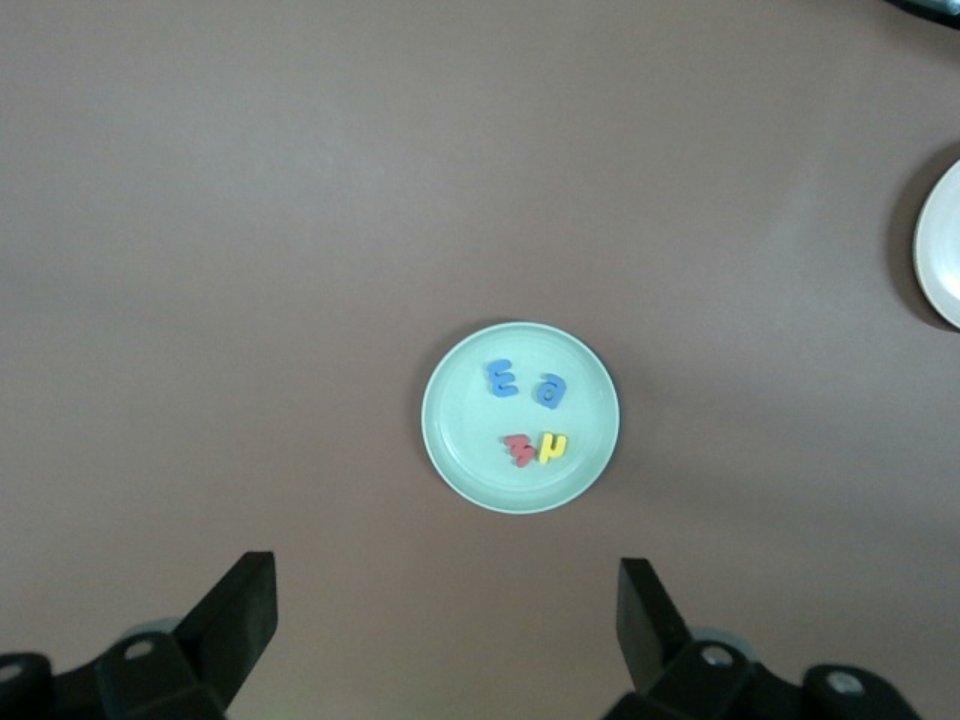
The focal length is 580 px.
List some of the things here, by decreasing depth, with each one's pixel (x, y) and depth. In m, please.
1. yellow letter: [552, 447], 0.614 m
2. turquoise plate: [518, 417], 0.613 m
3. blue letter: [498, 374], 0.603 m
4. blue letter: [551, 392], 0.602 m

